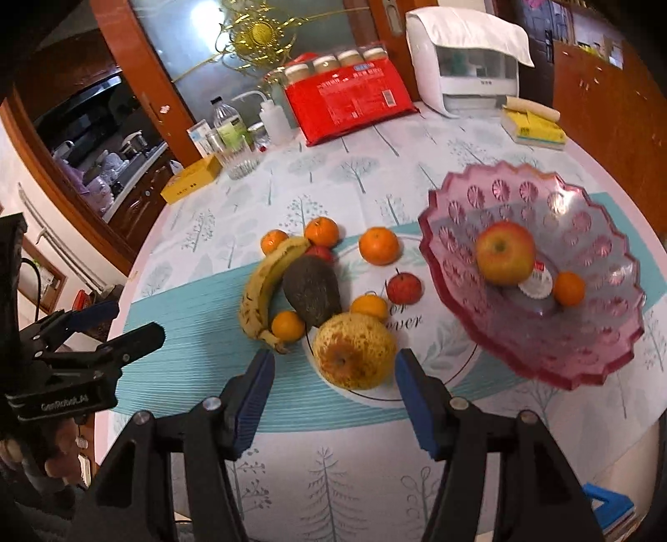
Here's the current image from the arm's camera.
**I need the actual distance from the spot at pixel [451, 107] to the spot at pixel [121, 223], not the on-screen one. No need to be exact. Tell me briefly.**
Best guess: 161 centimetres.

**What's the camera depth reading for the spot at pixel [210, 151]? No need to be exact. Tell me briefly.**
Somewhere near 63 centimetres.

**How far off is the spot at pixel [161, 384] from whoever took this picture? No need to be exact. Tell me briefly.**
28 centimetres from the camera.

**Depth check: which is nearer the camera, the spot at pixel [451, 107] or the spot at pixel [387, 410]? Tell me briefly.**
Should be the spot at pixel [387, 410].

